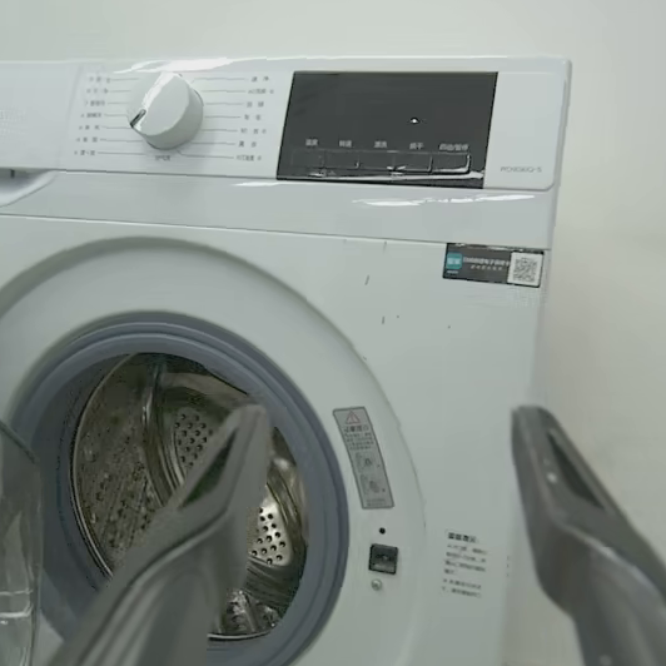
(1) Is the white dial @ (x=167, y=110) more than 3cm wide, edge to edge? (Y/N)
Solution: Y
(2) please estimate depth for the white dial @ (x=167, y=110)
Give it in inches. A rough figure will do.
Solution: Depth: 18in.
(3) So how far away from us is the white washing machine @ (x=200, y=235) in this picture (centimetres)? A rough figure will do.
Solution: The camera is 48cm from the white washing machine @ (x=200, y=235).
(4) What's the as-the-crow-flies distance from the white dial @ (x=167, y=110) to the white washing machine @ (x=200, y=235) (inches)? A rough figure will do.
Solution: Somewhere around 4in.
